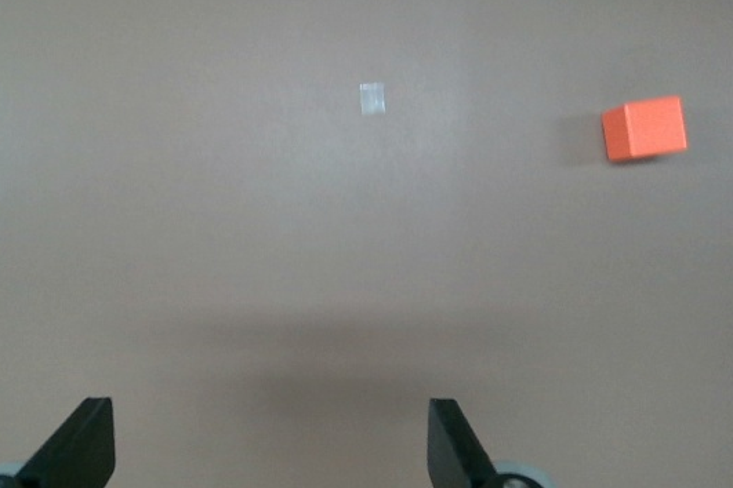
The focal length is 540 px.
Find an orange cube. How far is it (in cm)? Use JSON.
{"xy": [648, 127], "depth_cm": 48.3}
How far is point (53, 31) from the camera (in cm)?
58.7
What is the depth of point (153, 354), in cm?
57.9
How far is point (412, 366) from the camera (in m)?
0.552
